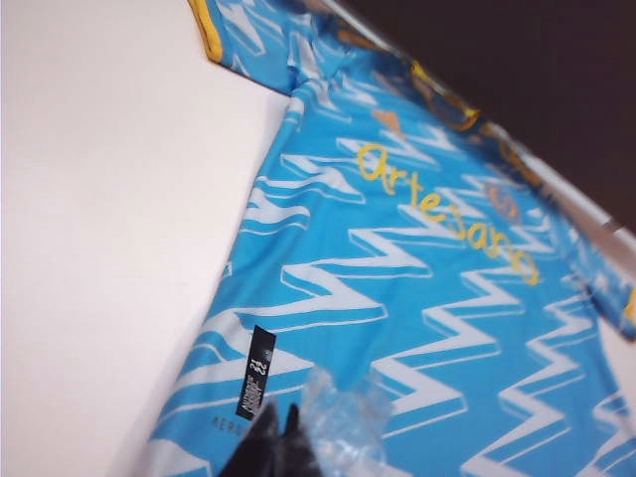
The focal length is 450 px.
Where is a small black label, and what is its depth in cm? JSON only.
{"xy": [256, 386], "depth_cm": 24.8}
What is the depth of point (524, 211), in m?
0.637
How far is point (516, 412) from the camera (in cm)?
36.9
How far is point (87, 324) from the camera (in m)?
0.217
